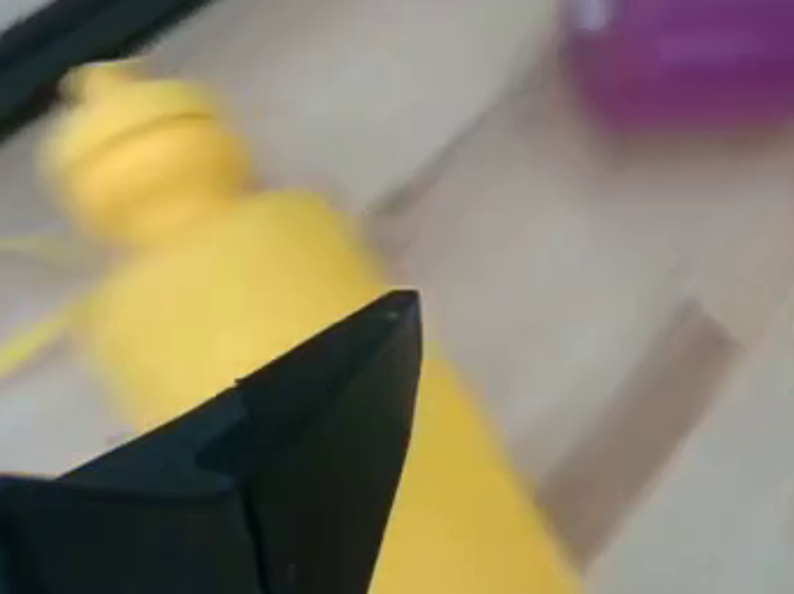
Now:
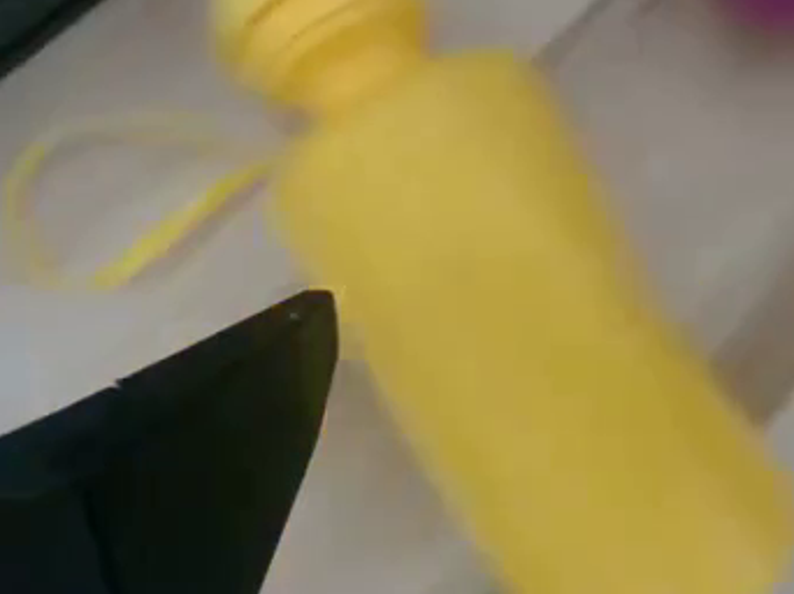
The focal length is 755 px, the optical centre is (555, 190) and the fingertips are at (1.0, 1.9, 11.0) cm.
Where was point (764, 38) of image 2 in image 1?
[622, 140]
